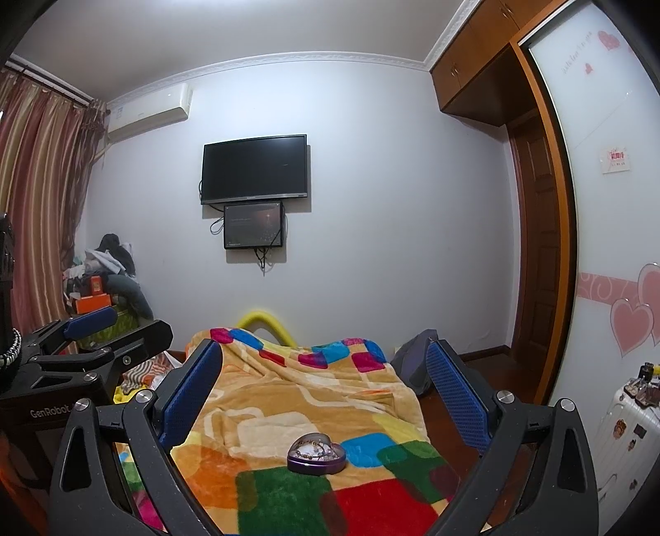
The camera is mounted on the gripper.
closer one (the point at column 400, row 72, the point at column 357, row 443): the point at column 357, row 443
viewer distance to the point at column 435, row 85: 1.53 m
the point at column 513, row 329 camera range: 1.71 m
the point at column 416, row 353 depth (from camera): 1.50 m
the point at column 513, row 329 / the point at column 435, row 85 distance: 2.17 m
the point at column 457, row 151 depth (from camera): 1.61 m
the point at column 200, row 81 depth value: 1.49 m
